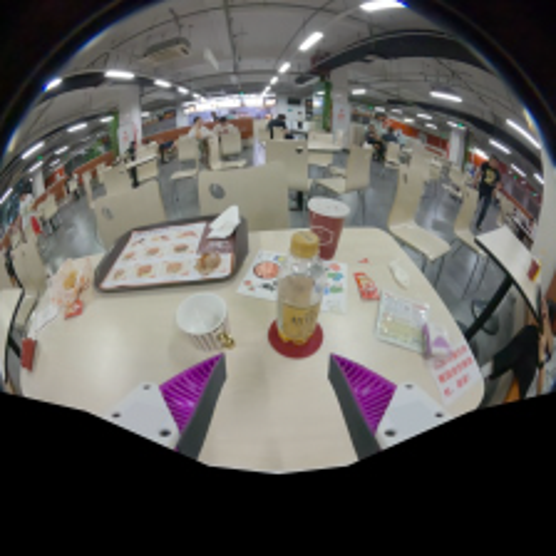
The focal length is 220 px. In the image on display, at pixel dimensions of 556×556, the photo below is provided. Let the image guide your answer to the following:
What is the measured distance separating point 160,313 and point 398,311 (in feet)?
1.517

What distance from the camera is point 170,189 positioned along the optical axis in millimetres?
3148

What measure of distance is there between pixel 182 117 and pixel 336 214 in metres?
7.259

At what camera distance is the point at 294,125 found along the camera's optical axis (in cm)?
568.0

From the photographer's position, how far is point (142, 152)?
3775mm

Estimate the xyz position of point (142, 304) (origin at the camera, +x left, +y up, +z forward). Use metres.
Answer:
(0.283, -0.056, 0.383)

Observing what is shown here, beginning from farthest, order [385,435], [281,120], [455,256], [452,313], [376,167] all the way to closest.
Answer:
[376,167]
[281,120]
[455,256]
[452,313]
[385,435]

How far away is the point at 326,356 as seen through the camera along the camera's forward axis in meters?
0.317

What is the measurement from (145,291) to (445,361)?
2.053ft

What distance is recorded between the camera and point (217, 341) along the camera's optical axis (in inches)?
11.98

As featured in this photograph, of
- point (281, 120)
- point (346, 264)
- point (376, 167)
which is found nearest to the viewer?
point (346, 264)

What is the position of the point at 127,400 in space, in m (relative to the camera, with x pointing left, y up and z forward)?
(0.070, -0.057, 0.068)

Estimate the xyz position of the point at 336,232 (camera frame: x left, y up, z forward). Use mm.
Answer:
(-120, 94, 440)

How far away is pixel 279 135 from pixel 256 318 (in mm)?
4430

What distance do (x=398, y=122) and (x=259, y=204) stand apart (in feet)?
24.677

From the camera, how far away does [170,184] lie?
3.402m

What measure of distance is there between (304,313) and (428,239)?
4.680ft

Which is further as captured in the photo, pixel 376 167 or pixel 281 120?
pixel 376 167

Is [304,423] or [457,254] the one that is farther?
[457,254]

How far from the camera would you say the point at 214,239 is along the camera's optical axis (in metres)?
0.543

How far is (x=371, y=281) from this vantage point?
1.449 ft

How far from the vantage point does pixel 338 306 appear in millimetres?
392

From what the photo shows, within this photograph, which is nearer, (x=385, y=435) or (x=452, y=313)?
(x=385, y=435)
